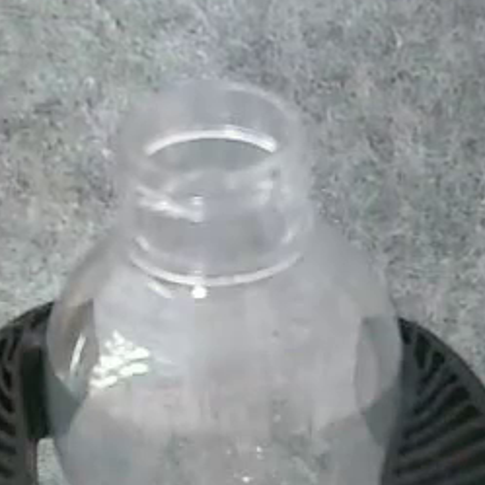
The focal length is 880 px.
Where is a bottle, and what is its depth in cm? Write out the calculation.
Position in the image: (223, 335)
Edges: (49, 369), (398, 369)
Apparent size = 398 - 49 = 349 px
True size ~ 4.7 cm
Depth = focal length * true size / apparent size = 880 * 4.7 / 349 = 11.9 cm
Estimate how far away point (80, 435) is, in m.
0.12
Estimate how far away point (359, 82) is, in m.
0.22
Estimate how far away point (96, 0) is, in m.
0.22
